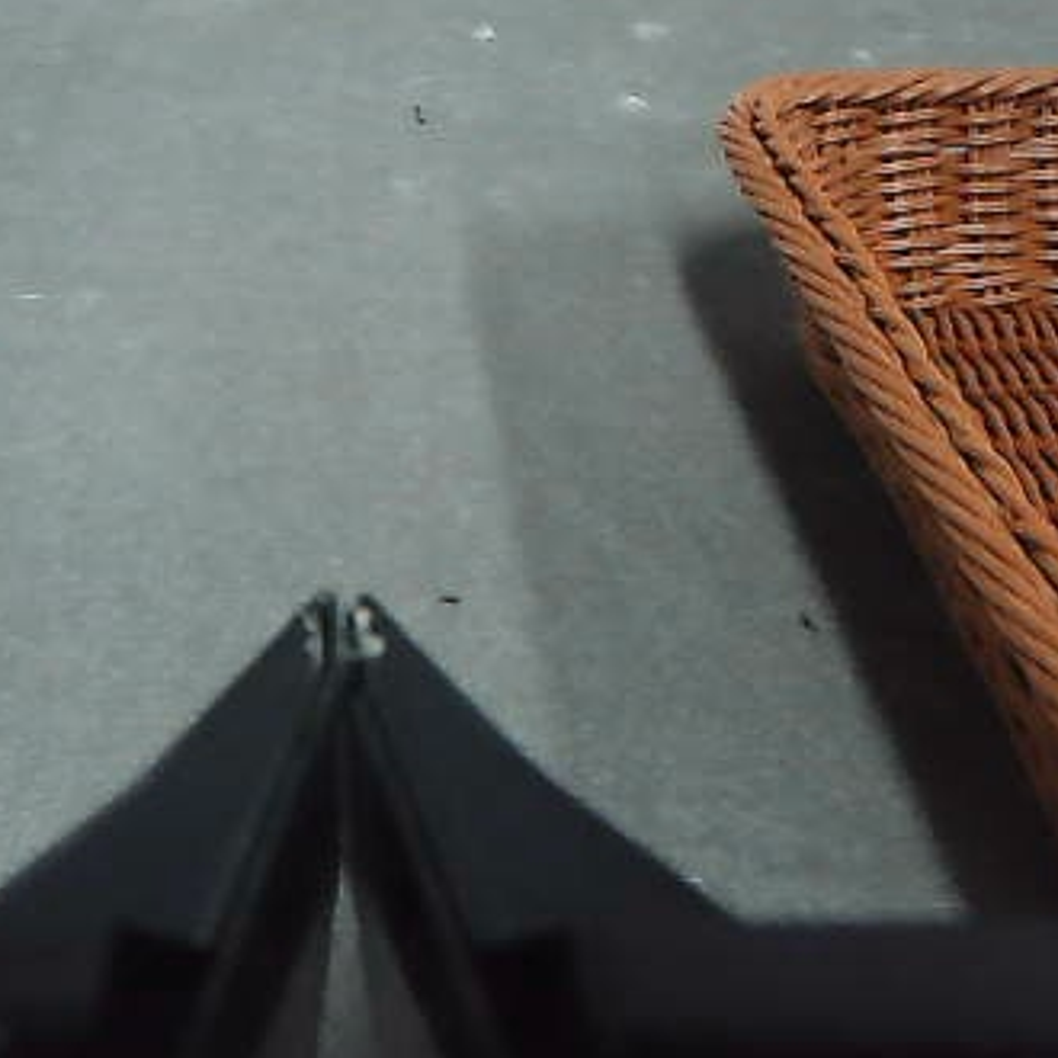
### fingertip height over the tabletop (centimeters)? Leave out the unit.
11.6

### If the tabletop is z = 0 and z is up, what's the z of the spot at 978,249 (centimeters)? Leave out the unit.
2.3

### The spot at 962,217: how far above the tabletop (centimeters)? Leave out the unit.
3.1

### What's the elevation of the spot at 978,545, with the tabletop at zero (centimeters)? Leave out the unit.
6.1

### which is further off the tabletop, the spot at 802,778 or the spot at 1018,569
spot at 1018,569

